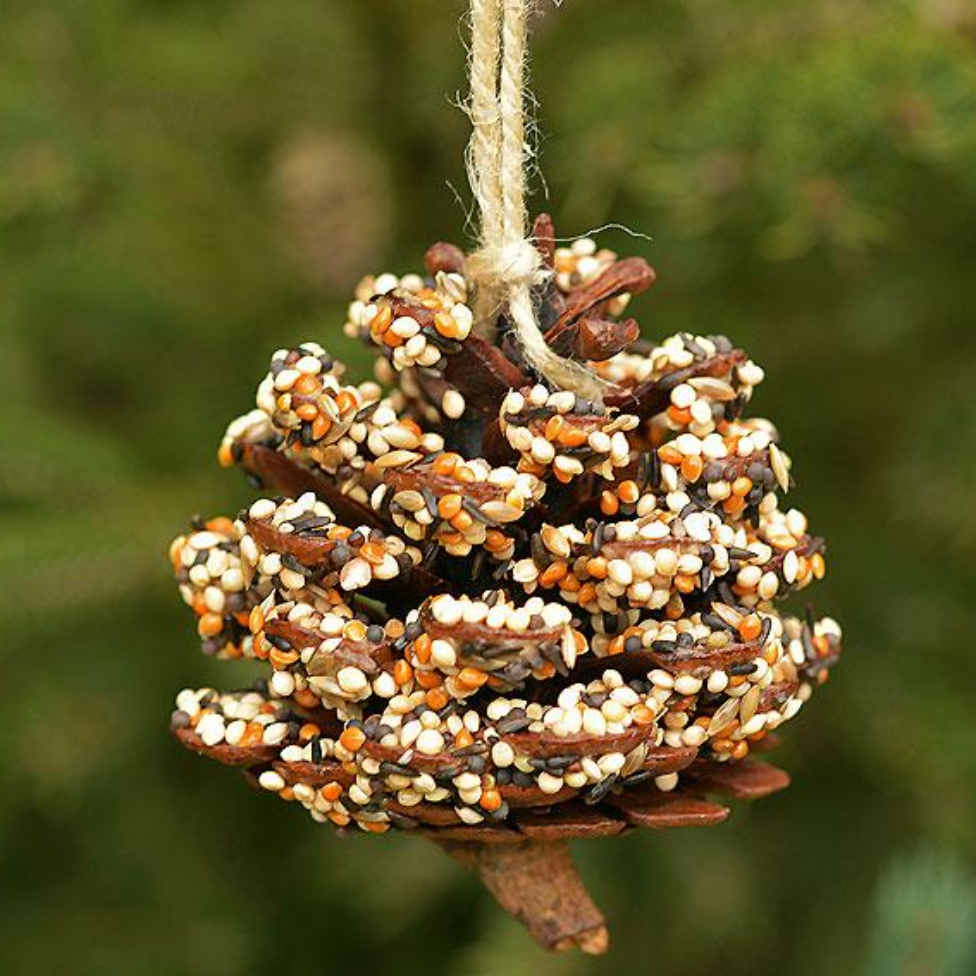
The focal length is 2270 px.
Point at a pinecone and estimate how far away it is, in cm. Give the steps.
Location: (506, 582)
Edges: (181, 593), (821, 572)
Size in pixels = √((821 - 181)² + (593 - 572)²) = 640 px
True size ≈ 7.0 cm
Distance = focal length · true size / size in pixels = 2270 · 7.0 / 640 = 24.8 cm
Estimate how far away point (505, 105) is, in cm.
24.1
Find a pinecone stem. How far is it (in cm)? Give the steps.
Location: (537, 890)
Edges: (438, 840), (608, 944)
Size in pixels = √((608 - 438)² + (944 - 840)²) = 199 px
True size ≈ 2.3 cm
Distance = focal length · true size / size in pixels = 2270 · 2.3 / 199 = 26.2 cm
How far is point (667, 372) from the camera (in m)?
0.258
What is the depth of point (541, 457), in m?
0.241
